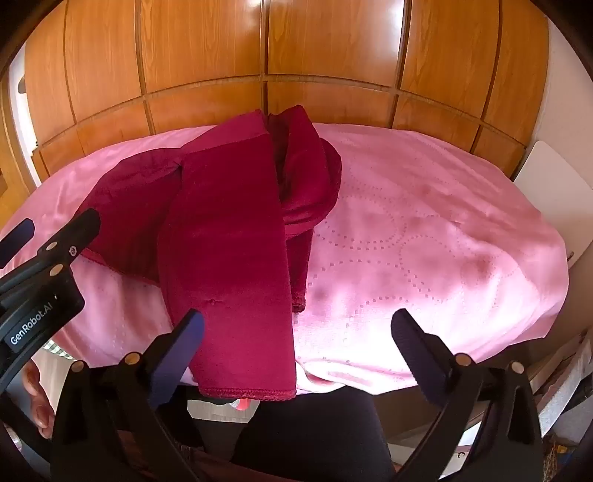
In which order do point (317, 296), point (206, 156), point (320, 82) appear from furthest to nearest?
point (320, 82) > point (206, 156) > point (317, 296)

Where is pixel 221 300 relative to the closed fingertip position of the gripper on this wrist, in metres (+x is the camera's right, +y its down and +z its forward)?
(-0.064, 0.008, 0.053)

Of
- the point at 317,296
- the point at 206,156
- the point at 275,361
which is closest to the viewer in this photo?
the point at 275,361

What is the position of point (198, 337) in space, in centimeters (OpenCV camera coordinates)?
(-4.8, 4.4, 9.8)

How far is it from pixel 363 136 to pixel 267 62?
32.3 centimetres

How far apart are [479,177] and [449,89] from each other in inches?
11.53

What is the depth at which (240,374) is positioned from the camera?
0.172 metres

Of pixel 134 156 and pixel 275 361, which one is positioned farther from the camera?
pixel 134 156

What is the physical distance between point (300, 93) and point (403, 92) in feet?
0.986

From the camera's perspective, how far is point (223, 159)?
1.078 feet

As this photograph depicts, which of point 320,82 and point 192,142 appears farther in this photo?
point 320,82

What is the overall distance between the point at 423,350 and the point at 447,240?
0.263 m

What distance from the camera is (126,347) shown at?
17.4 cm

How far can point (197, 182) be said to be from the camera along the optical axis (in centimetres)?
28.7

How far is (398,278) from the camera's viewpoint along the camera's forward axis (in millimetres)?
228

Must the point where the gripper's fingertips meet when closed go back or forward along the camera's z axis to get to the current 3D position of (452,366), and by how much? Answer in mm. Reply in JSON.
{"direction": "back", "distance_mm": 71}

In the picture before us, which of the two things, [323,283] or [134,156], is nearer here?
[323,283]

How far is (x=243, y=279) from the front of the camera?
0.193 meters

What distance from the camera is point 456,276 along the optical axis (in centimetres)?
23.4

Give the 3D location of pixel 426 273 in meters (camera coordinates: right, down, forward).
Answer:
(0.150, 0.031, 0.234)

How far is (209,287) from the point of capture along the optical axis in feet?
0.605

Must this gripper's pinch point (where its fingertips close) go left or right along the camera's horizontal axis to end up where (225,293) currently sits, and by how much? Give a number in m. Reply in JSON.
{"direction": "left", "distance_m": 0.061}

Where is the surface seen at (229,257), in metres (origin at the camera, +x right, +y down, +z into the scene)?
(-0.061, 0.009, 0.204)

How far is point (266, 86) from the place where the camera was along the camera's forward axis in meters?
0.507

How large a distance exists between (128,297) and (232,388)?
0.148 metres

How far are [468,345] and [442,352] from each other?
24.9 cm

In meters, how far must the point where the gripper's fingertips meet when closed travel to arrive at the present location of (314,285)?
0.092
